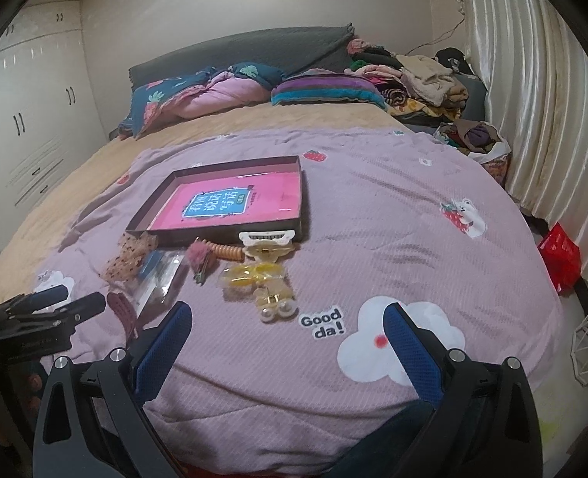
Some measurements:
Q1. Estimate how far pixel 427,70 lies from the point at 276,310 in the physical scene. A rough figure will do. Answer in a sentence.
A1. It's about 193 centimetres.

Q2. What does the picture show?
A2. A robot gripper's view of a bed with a shallow dark box and several small items lying on a flower-patterned cover, with pillows and a pile of clothes behind.

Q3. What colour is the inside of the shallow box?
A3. The inside of the box is pink.

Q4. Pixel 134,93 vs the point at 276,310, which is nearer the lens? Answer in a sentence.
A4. It looks like the point at 276,310 is nearer.

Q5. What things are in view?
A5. A bed, pillows, a pile of clothes, a shallow box, small items on the cover, a curtain, a white wardrobe, a red bag and black gripper parts.

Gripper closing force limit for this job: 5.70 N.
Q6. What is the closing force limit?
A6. The closing force limit is 5.70 N.

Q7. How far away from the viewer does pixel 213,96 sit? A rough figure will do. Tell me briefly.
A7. Close to 114 centimetres.

